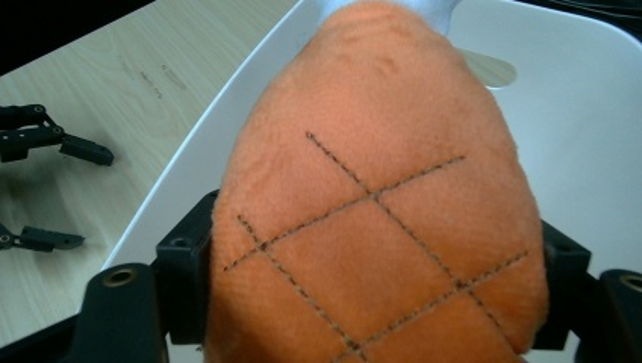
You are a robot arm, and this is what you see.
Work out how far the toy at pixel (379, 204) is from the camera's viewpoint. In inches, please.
Roughly 2.3in.
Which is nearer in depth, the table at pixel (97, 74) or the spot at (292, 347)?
The spot at (292, 347) is nearer the lens.
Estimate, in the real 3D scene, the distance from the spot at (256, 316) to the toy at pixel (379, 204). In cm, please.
Around 3.1cm, point to point.
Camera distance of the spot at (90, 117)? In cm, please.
35.2cm, roughly.
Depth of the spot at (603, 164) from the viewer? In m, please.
I'd say 0.181m.
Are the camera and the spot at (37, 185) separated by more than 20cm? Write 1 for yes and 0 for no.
1
